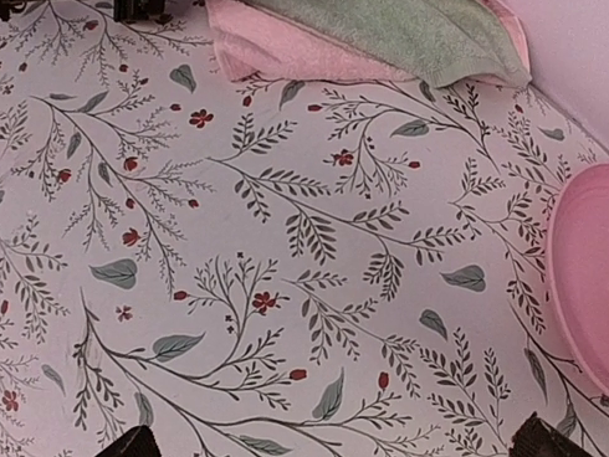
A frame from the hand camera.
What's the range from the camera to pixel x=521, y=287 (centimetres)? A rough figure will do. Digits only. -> 26
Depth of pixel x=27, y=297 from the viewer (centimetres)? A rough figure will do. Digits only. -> 24
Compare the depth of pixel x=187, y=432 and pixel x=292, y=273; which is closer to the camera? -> pixel x=187, y=432
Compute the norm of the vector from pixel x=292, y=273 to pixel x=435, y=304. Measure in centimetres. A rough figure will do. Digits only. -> 9
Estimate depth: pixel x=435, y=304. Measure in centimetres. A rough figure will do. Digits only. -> 25
